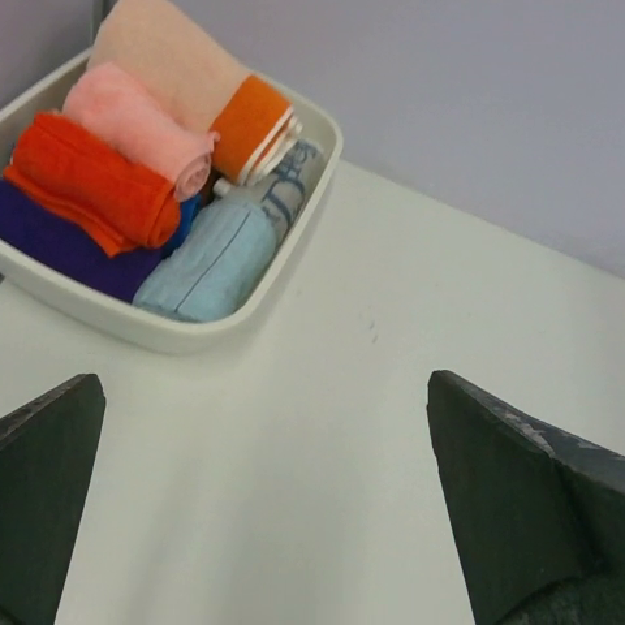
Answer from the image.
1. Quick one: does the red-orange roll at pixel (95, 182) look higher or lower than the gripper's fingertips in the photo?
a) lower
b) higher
b) higher
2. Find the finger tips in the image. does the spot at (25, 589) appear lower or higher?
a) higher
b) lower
b) lower
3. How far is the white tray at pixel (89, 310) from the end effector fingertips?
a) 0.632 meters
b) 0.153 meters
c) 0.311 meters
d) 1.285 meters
c) 0.311 meters
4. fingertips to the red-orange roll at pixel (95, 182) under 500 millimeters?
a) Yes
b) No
a) Yes
